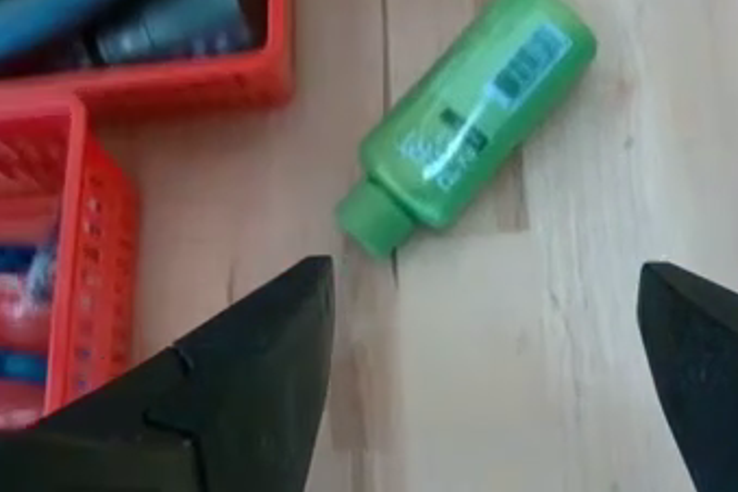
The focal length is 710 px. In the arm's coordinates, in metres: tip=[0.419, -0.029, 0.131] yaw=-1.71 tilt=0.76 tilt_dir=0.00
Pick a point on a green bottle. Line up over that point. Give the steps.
Green bottle: pixel (464, 114)
Going straight down, the gripper lands at: (507, 372)
Error right in the picture ≈ -0.009 m
Error up in the picture ≈ 0.071 m
Picture right, in the arm's axes = (cos(yaw), sin(yaw)) = (cos(-1.71), sin(-1.71)) = (-0.139, -0.990)
Picture up, in the arm's axes = (-sin(yaw), cos(yaw)) = (0.990, -0.139)
Move = error right · picture right + error up · picture up = -0.009 · (-0.139, -0.990) + 0.071 · (0.990, -0.139) = (0.072, -0.001) m
Target = tip + move = (0.419, -0.029) + (0.072, -0.001) = (0.491, -0.030) m
Length of the move = √(0.072² + (-0.001)²) = 0.072 m
Already lined up (within 0.02 m)? 0.072 ≥ 0.02, so no
